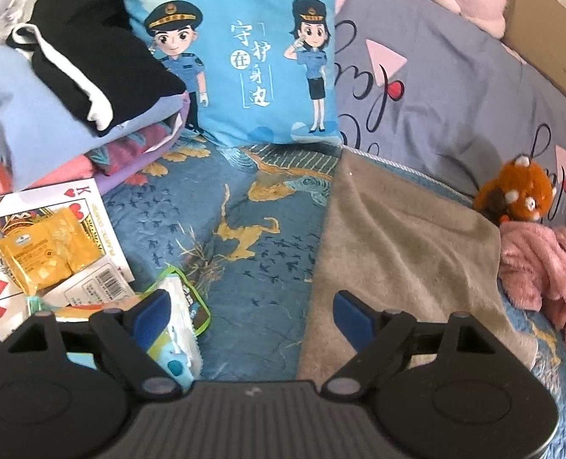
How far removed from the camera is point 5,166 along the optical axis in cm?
20.0

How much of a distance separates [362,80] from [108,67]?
1.805 ft

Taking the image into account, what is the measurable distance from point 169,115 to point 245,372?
1.233 ft

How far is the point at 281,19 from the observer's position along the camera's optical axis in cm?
47.3

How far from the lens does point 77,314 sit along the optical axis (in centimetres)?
18.3

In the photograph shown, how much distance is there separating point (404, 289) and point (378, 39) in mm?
573

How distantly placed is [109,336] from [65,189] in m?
0.268

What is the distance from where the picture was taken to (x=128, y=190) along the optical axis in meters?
0.365

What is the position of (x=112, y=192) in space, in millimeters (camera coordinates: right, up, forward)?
(-212, 45, 350)

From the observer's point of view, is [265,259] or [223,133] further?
[223,133]

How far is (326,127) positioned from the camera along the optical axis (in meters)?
0.622

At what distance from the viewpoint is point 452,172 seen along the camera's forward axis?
0.679 meters

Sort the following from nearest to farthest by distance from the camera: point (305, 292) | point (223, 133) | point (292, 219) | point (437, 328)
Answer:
point (437, 328), point (305, 292), point (292, 219), point (223, 133)

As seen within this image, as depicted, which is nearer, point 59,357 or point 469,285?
point 59,357

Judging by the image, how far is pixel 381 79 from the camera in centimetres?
64.2

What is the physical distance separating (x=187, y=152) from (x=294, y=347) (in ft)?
1.153

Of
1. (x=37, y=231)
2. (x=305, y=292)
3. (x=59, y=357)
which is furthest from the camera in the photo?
(x=305, y=292)

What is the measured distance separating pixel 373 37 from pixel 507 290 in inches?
23.87

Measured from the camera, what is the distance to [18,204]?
0.220m

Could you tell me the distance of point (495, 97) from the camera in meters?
0.595

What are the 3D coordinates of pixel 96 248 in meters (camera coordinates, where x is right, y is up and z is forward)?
(-0.164, -0.019, 0.244)

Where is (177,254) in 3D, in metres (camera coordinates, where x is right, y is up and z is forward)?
(-0.125, -0.030, 0.359)

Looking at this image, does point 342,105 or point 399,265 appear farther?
point 342,105
